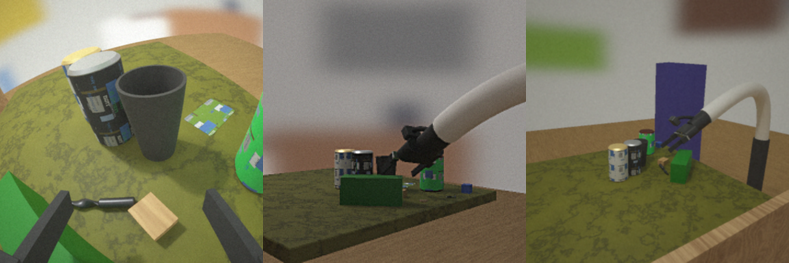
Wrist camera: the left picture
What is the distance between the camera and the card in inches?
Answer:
Roughly 9 in.
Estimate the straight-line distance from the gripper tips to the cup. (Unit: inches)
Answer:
I estimate 3 in.
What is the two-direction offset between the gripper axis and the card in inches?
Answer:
Move 5 in to the right and 2 in up.
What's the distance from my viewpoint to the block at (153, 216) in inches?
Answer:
Looks like 5 in.
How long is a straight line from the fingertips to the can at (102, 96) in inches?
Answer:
Approximately 5 in.
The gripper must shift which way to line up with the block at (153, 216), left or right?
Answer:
I'd say right.
